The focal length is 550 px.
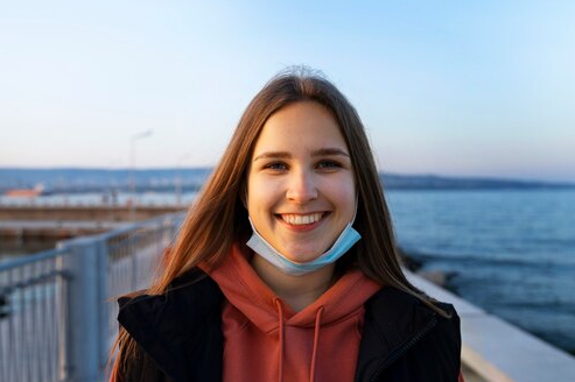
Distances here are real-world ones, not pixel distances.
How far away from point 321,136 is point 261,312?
501 mm

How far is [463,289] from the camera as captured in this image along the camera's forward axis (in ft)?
88.5

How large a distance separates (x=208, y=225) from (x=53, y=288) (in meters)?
3.86

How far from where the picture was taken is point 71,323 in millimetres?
5073

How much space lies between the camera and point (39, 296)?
548 cm

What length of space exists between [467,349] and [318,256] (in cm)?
303

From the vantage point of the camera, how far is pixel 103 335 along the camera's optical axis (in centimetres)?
561

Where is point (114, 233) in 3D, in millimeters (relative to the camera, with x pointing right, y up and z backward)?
(-2017, -500, -6544)

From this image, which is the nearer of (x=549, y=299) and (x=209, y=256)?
(x=209, y=256)

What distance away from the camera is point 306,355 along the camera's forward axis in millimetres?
1440

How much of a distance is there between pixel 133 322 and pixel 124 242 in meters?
6.21

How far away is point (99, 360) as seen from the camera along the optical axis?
17.5ft

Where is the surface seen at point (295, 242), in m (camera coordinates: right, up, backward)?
(0.02, -0.14, -1.51)

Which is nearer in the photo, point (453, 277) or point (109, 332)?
point (109, 332)

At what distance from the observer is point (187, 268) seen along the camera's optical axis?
5.27 ft

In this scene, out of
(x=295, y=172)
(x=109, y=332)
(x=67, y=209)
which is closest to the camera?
(x=295, y=172)

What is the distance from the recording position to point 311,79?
1.59m

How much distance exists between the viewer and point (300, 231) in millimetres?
1502

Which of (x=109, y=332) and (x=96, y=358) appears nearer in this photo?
(x=96, y=358)

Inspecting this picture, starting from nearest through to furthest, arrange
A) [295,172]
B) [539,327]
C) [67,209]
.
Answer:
[295,172], [539,327], [67,209]

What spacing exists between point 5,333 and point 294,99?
6625 millimetres

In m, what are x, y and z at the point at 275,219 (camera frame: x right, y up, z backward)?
(-0.03, -0.08, -1.53)

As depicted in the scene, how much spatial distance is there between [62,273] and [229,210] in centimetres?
377
